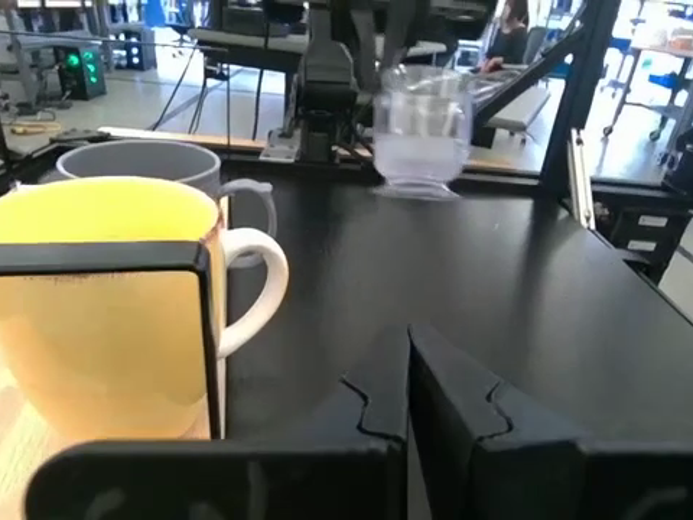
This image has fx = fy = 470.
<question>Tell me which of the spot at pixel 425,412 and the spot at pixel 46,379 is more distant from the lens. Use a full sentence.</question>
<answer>From the camera's viewpoint, the farther of the spot at pixel 425,412 and the spot at pixel 46,379 is the spot at pixel 46,379.</answer>
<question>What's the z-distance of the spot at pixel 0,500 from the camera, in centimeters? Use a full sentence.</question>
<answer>In camera coordinates, the spot at pixel 0,500 has a depth of 19 cm.</answer>
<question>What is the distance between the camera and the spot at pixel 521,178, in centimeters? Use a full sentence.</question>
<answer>The spot at pixel 521,178 is at a depth of 73 cm.</answer>
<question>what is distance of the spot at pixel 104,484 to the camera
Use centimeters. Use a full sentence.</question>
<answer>The photo places the spot at pixel 104,484 at a depth of 4 cm.</answer>
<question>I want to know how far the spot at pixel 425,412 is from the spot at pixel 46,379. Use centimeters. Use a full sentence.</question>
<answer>The distance from the spot at pixel 425,412 to the spot at pixel 46,379 is 15 cm.</answer>
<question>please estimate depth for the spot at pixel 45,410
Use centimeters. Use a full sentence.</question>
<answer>The depth at the spot at pixel 45,410 is 19 cm.</answer>
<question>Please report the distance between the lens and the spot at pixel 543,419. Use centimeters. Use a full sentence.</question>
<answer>From where the picture was taken, the spot at pixel 543,419 is about 6 cm away.</answer>
